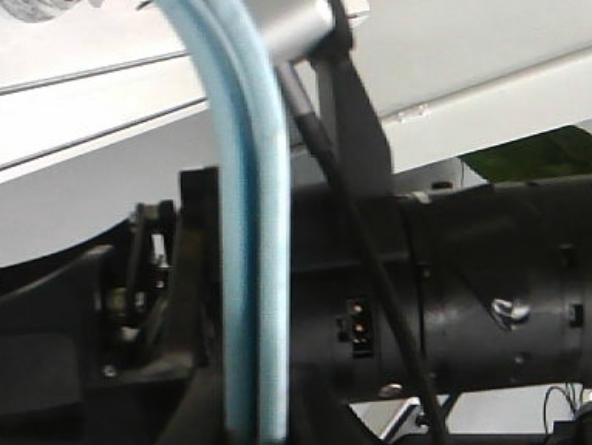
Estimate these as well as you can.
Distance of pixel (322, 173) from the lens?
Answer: about 20.6 cm
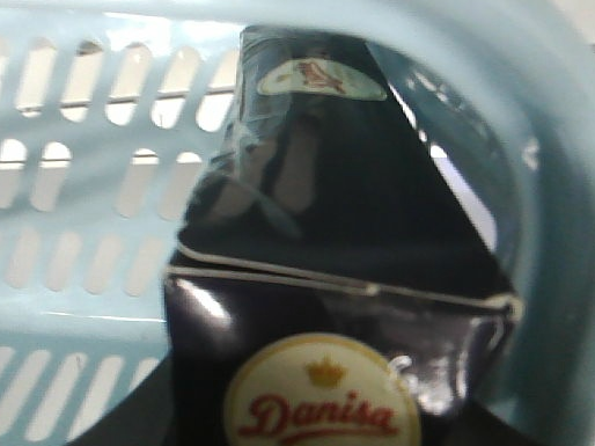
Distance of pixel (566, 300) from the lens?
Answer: about 9.4 cm
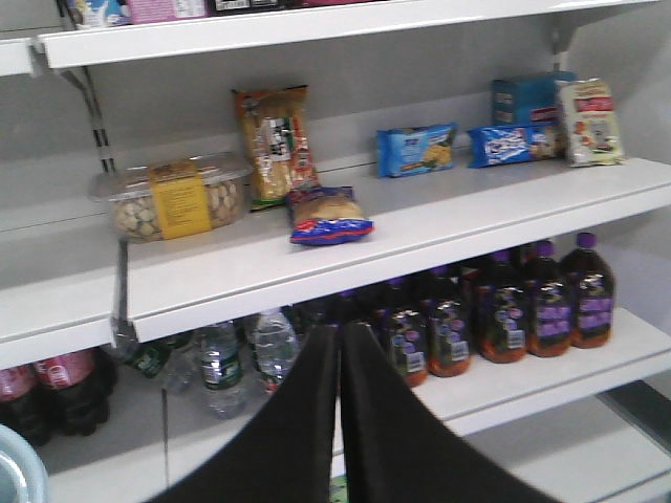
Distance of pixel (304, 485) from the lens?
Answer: about 6.1 cm
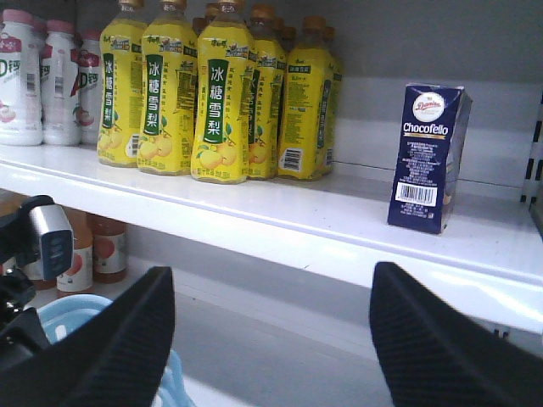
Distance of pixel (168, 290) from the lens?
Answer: about 10.9 cm
